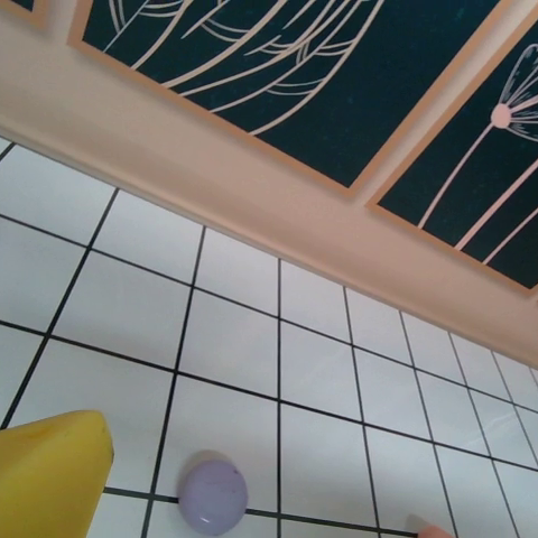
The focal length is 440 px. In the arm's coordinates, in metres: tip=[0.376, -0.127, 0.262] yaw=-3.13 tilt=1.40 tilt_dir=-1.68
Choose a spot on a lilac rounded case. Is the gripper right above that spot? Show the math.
Lilac rounded case: pixel (214, 495)
Going straight down, the gripper lands: below the image
Gap right in the image: about 0.065 m
Gap up in the image: about 0.089 m
Image right, in the arm's axes = (cos(yaw), sin(yaw)) = (cos(-3.13), sin(-3.13)) = (-1.000, -0.012)
Image up, in the arm's axes = (-sin(yaw), cos(yaw)) = (0.012, -1.000)
Move = gap right * image right + gap up * image up = 0.065 * (-1.000, -0.012) + 0.089 * (0.012, -1.000) = (-0.064, -0.090) m
Target = tip + move = (0.376, -0.127) + (-0.064, -0.090) = (0.312, -0.217) m
Distance to move = sqrt((-0.064)^2 + (-0.090)^2) = 0.110 m
Lined up (within 0.02 m)? 0.110 >= 0.02, so no
